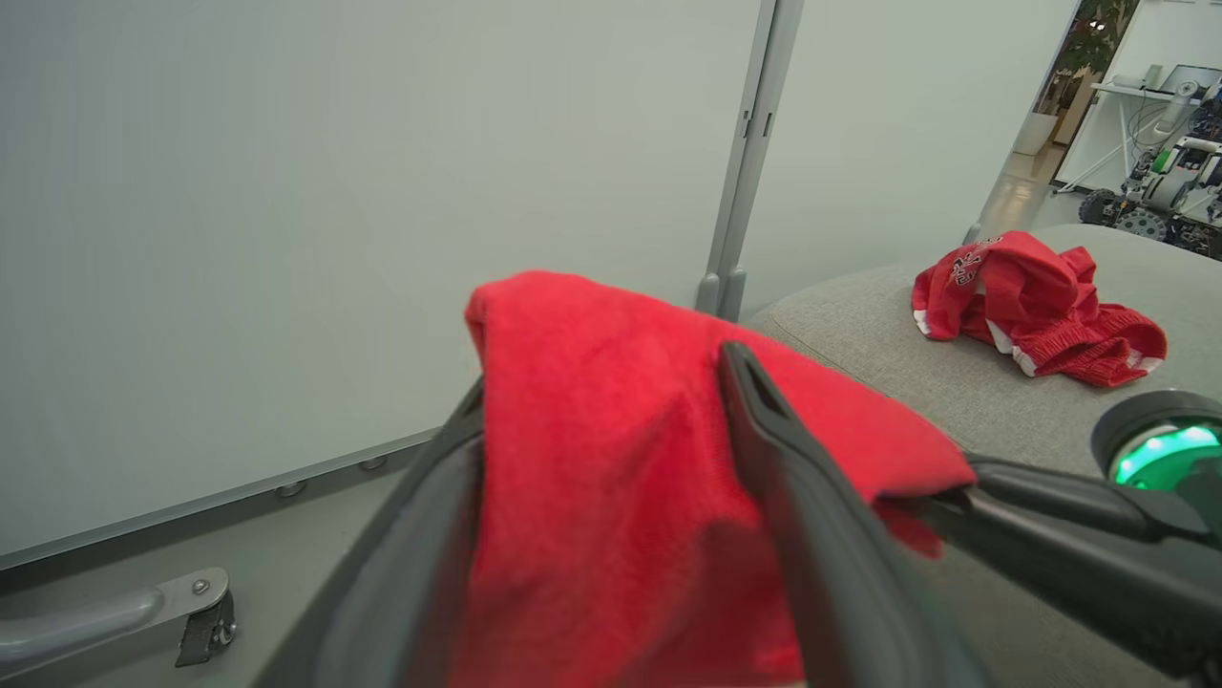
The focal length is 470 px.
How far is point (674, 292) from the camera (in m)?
0.78
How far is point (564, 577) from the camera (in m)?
0.08
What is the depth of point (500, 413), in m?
0.08
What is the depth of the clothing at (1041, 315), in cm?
38.3
